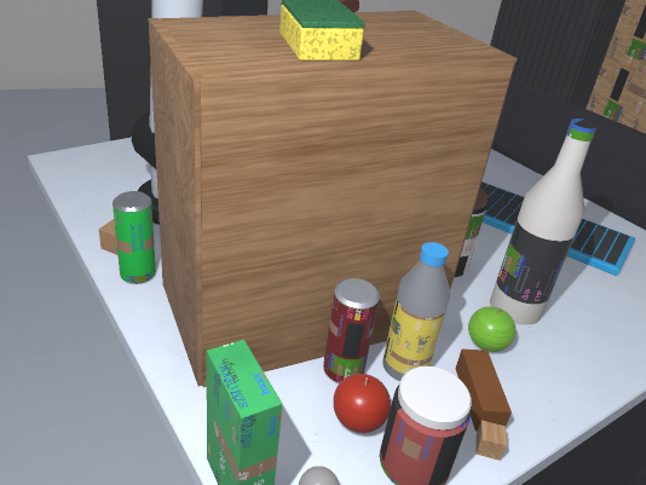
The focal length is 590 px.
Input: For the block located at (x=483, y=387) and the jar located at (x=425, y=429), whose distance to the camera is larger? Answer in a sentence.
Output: Between the block located at (x=483, y=387) and the jar located at (x=425, y=429), the more distant from the lens is the block.
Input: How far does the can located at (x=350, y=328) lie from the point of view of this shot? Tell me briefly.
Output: The depth of the can located at (x=350, y=328) is 69.4 centimetres.
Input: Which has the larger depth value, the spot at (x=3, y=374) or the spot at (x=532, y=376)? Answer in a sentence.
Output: Checking the spot at (x=3, y=374) against the spot at (x=532, y=376), the farther from the camera turns out to be the spot at (x=3, y=374).
